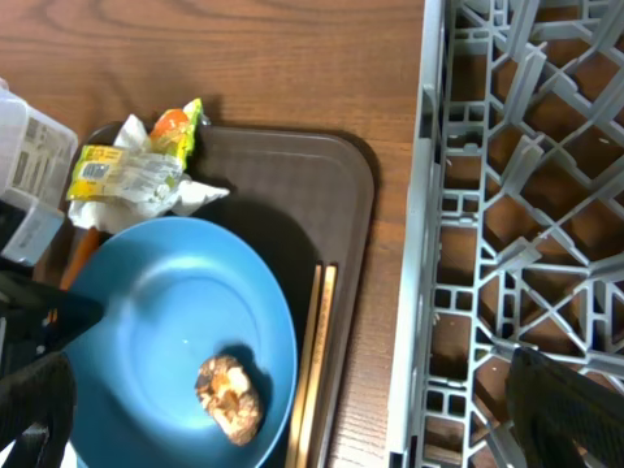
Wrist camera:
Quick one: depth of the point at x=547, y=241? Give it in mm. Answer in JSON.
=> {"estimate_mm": 283}
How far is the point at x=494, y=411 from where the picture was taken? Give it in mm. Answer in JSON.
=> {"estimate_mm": 90}
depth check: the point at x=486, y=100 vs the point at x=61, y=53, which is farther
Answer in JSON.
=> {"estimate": "point at x=61, y=53"}
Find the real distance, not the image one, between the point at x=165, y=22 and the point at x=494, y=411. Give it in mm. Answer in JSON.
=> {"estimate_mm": 466}
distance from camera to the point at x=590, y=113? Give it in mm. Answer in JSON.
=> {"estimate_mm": 287}
